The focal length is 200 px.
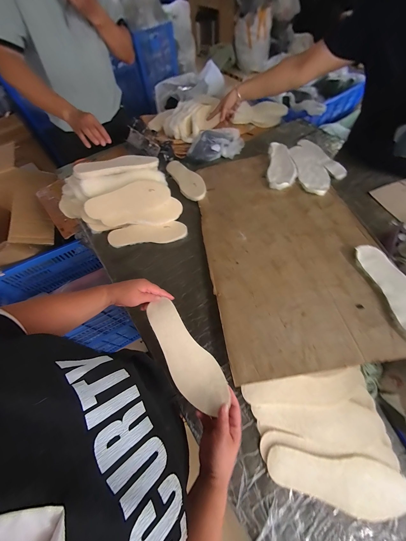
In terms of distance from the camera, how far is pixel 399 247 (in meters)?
0.582

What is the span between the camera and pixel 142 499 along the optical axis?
19.2 cm

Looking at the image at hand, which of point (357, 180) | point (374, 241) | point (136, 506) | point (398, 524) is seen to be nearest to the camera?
point (136, 506)

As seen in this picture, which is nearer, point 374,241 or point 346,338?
point 346,338

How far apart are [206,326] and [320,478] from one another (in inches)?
15.29

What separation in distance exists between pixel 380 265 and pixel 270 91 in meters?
0.788

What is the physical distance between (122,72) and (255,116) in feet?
6.301

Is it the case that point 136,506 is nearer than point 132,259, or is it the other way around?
point 136,506

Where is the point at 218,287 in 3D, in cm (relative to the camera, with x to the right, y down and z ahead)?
(4.5, 4.9, 58.1)

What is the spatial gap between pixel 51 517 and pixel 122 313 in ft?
2.759

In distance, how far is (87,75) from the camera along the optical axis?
91.0 cm

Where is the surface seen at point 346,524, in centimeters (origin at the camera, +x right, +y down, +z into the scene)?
(27.6, 48.8, 37.9)

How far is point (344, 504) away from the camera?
1.270ft

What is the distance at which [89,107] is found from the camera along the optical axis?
0.929m

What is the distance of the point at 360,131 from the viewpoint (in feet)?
3.038

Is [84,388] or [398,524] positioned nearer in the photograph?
[84,388]

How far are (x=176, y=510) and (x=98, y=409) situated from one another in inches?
5.37

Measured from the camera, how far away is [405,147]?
0.577 metres

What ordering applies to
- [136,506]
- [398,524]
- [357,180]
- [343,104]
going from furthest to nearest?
[343,104], [357,180], [398,524], [136,506]

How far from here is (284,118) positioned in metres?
1.051

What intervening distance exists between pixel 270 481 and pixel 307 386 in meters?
0.204

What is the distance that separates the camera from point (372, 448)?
41.6cm

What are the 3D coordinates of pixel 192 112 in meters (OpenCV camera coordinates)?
(-0.050, -0.736, 0.920)
